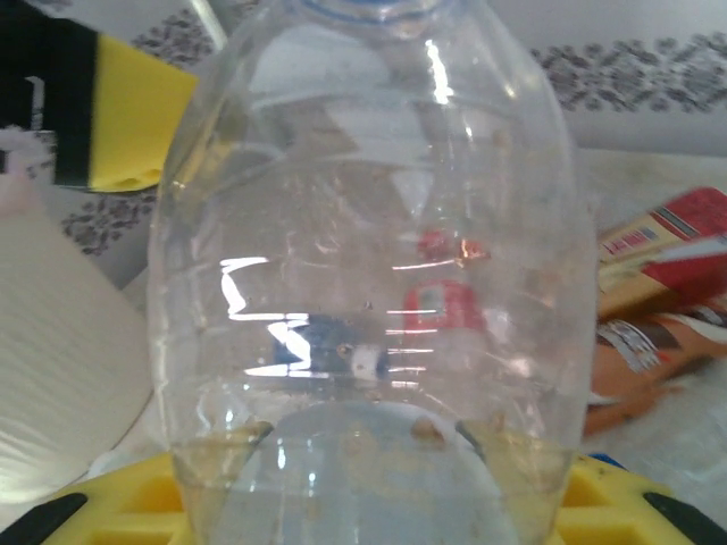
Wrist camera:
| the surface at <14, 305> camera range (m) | 0.35 |
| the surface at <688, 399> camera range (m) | 0.28 |
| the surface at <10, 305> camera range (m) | 0.34 |
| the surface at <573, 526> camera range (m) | 0.06 |
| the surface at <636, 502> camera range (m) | 0.06 |
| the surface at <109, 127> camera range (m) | 0.16 |
